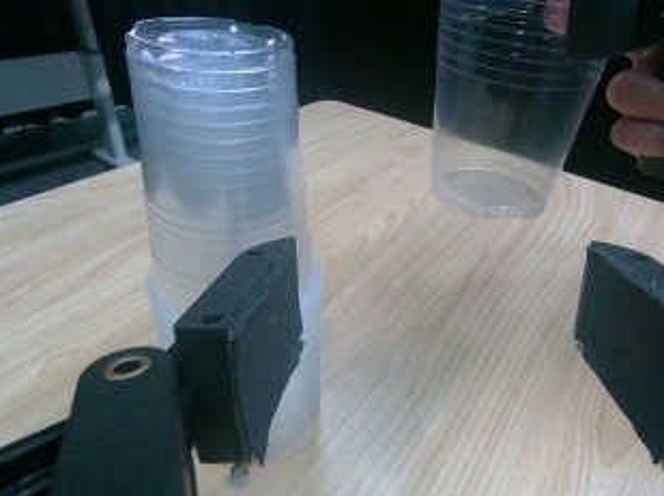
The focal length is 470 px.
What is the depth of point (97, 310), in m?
0.294
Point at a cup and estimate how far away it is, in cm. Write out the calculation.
Position in the image: (512, 89)
Endpoints: (434, 105), (582, 112)
Size in the image = sqrt((582 - 434)^2 + (112 - 105)^2) = 148 px
True size: about 5.3 cm
Depth = focal length * true size / size in the image = 470 * 5.3 / 148 = 16.8 cm
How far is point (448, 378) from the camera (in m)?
0.279
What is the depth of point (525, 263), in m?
0.389
